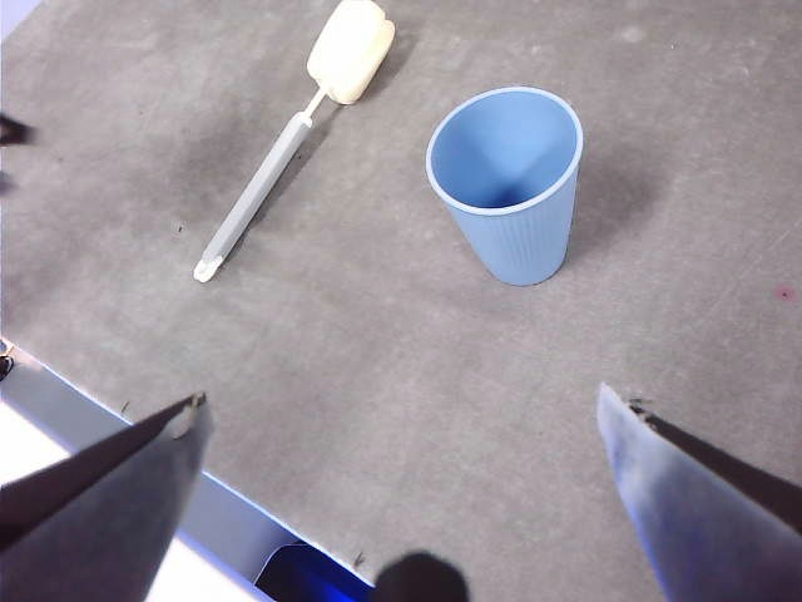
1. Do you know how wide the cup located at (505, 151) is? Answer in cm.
Probably around 7.7 centimeters.
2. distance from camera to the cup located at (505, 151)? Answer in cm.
About 34.4 centimeters from the camera.
